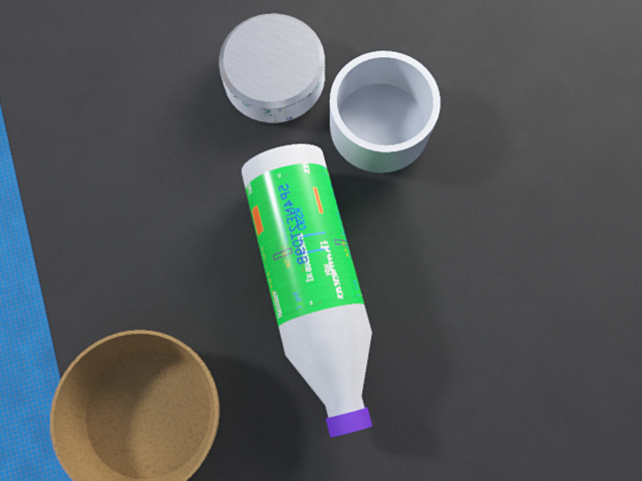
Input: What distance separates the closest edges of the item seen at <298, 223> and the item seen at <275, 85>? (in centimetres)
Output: 4.6 centimeters
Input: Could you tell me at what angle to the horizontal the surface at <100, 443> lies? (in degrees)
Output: 0°
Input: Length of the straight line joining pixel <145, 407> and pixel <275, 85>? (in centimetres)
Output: 26.4 centimeters
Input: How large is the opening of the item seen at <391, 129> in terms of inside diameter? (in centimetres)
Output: 7.4 centimeters
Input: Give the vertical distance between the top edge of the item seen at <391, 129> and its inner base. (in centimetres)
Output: 4.3 centimeters
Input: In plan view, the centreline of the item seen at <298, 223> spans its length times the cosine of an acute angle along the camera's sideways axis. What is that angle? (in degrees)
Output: 76°
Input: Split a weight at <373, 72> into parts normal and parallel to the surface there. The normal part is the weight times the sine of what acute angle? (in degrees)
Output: 1°
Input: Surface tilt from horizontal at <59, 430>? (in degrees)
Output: 84°
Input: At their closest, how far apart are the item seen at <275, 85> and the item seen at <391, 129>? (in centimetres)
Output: 1.4 centimeters
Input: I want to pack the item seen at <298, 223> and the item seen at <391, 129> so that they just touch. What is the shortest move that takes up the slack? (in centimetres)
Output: 1.9 centimeters
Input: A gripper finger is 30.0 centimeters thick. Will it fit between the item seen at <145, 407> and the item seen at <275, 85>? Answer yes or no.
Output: No
